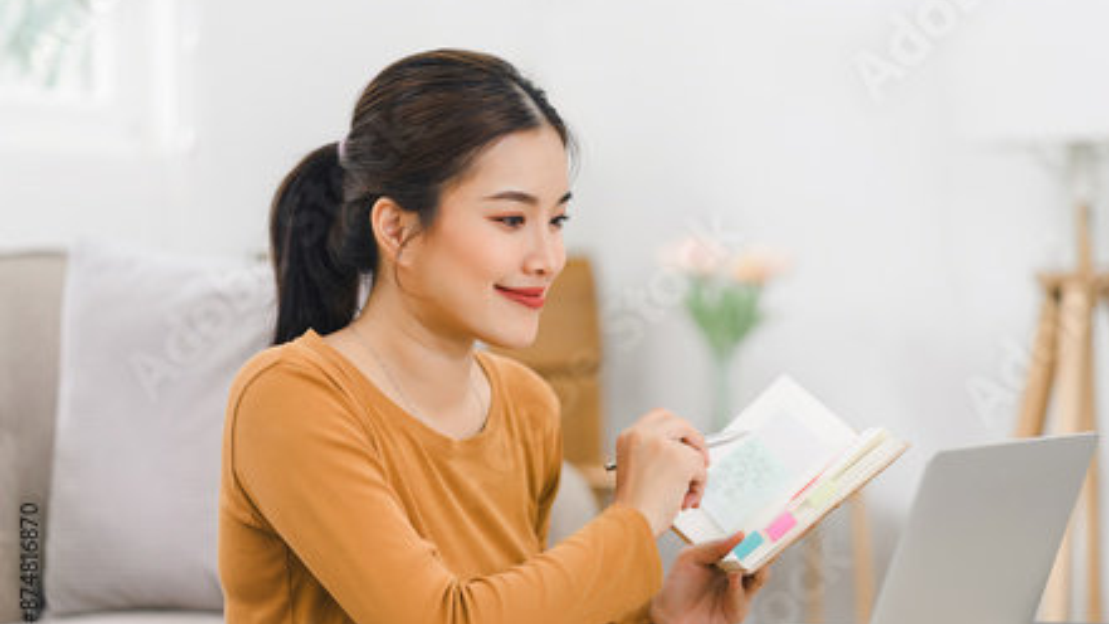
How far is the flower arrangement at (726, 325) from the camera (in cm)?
568.2
